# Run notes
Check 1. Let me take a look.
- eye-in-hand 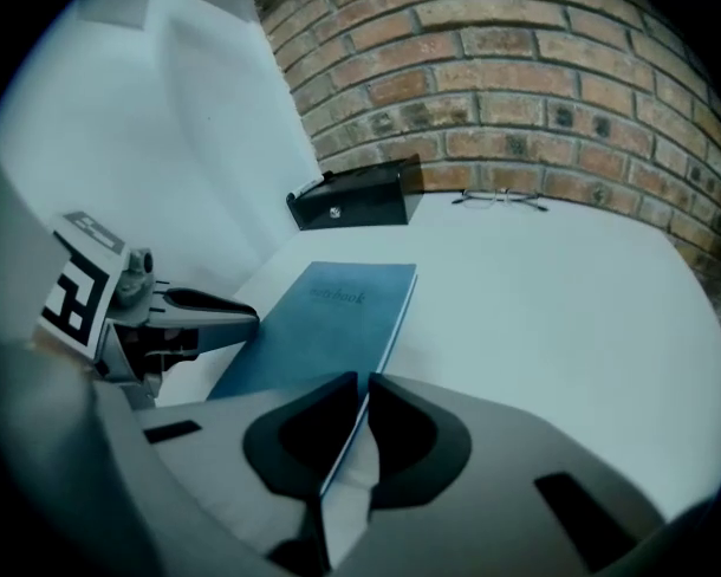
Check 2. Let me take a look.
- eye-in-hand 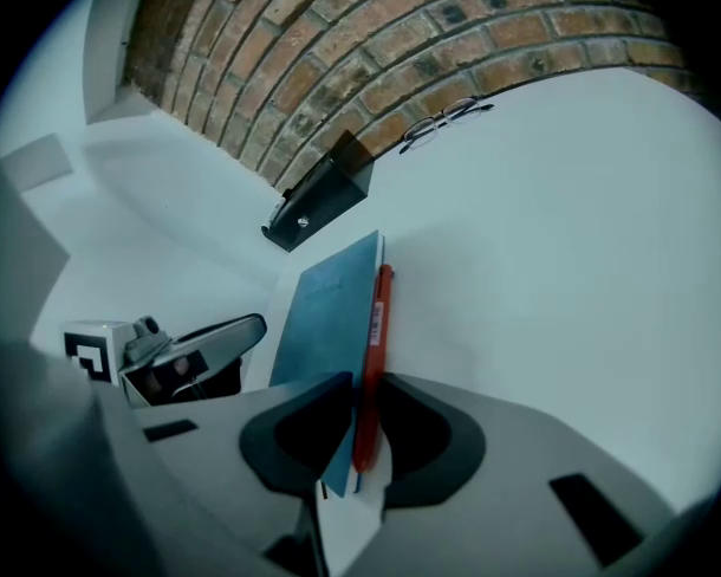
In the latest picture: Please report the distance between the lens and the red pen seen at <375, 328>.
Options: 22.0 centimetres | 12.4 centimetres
12.4 centimetres
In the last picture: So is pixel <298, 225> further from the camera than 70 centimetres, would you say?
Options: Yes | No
No
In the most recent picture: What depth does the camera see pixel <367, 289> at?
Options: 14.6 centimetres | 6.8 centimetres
14.6 centimetres
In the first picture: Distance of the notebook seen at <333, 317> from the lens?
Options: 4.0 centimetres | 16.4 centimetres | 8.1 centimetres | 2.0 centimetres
16.4 centimetres
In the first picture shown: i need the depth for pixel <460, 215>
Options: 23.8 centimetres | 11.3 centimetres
23.8 centimetres
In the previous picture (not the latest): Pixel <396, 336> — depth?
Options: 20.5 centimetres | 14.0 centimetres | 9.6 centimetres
14.0 centimetres
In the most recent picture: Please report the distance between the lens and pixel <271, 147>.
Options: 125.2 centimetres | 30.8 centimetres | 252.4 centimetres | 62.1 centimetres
30.8 centimetres
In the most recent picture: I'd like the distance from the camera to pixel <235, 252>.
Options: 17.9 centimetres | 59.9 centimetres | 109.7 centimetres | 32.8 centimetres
32.8 centimetres
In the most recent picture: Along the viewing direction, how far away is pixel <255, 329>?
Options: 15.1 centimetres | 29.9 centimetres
15.1 centimetres
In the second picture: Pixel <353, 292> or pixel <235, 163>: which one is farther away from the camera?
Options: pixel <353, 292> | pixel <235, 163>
pixel <235, 163>
